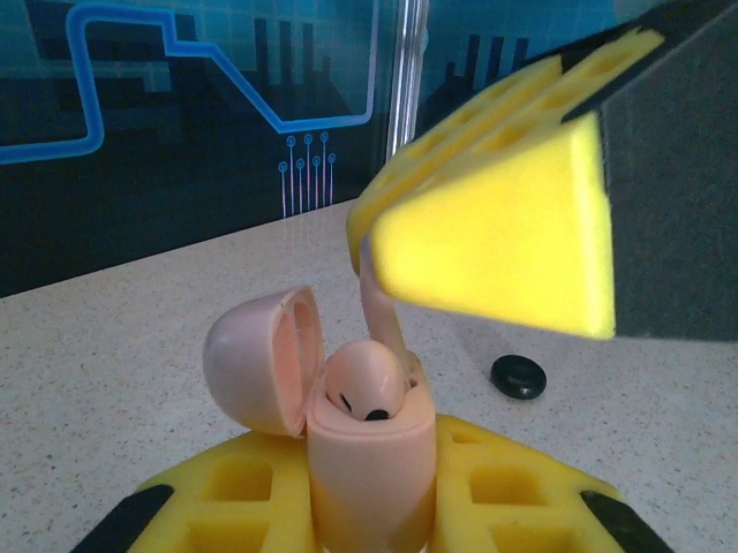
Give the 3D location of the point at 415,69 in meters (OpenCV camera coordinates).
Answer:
(0.087, -0.385, 0.834)

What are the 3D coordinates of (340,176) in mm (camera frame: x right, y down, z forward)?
(-52, -184, 834)

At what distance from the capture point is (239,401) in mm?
64

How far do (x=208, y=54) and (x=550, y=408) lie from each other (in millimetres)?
575

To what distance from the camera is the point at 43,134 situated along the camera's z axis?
47.1cm

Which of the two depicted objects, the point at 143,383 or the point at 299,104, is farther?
the point at 299,104

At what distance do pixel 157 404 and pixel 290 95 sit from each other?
1.664 ft

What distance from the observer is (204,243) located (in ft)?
2.131

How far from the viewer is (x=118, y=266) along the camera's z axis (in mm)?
567

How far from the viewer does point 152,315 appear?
478 millimetres

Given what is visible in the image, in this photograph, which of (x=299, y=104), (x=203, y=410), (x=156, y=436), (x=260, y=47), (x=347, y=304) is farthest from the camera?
(x=299, y=104)

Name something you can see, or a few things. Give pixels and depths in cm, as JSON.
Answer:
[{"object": "whitish-pink earbud", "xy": [381, 317], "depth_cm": 7.9}, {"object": "open pale-pink plastic charging case", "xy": [369, 461], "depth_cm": 6.1}]

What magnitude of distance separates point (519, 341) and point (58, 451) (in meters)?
0.420

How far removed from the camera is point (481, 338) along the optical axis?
48.1cm

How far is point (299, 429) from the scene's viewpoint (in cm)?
6.7

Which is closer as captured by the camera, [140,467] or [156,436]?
[140,467]

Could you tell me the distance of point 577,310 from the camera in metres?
0.069

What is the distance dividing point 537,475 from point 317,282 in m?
0.507
